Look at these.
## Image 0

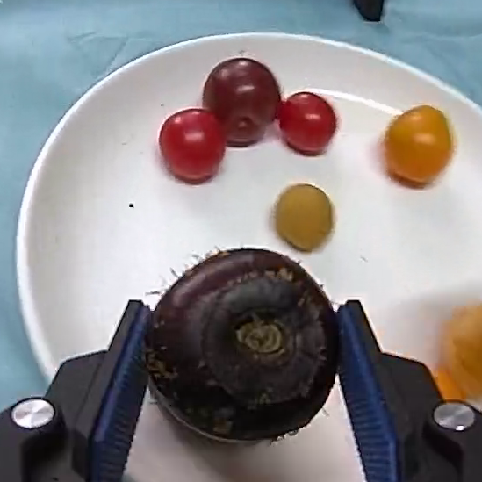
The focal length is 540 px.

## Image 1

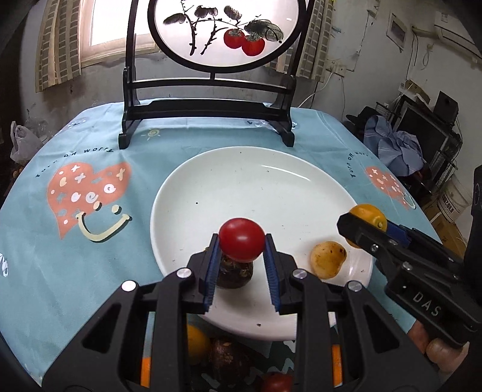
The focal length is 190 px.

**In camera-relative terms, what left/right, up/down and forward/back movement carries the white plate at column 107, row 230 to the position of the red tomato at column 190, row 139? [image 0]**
Right: 33 mm, up: 39 mm and forward: 14 mm.

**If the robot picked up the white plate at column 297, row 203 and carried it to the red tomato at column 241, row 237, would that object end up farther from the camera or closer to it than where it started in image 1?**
Closer.

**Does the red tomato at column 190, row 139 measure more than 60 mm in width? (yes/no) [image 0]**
No.

